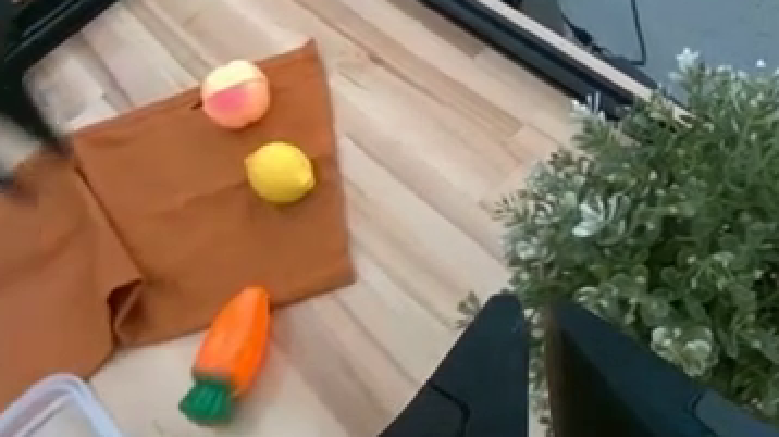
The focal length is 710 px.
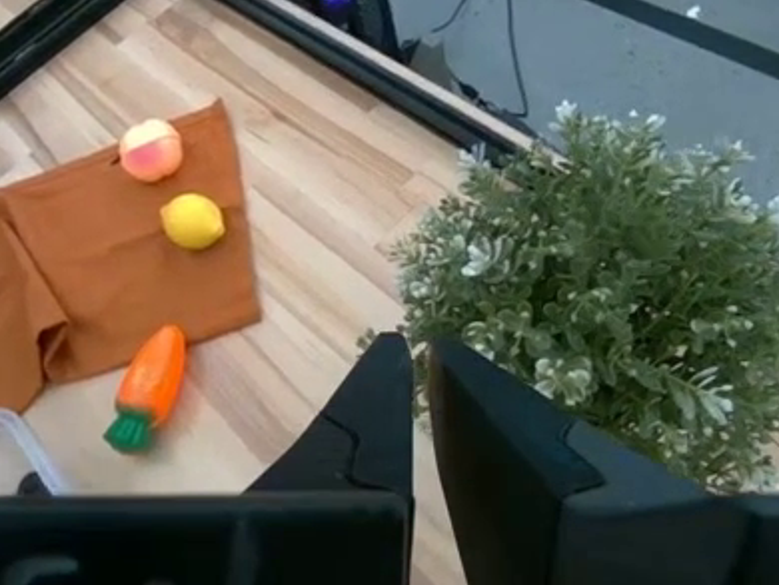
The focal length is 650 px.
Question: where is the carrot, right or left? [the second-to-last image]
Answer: Left

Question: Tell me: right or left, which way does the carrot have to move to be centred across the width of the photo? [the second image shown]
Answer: Right

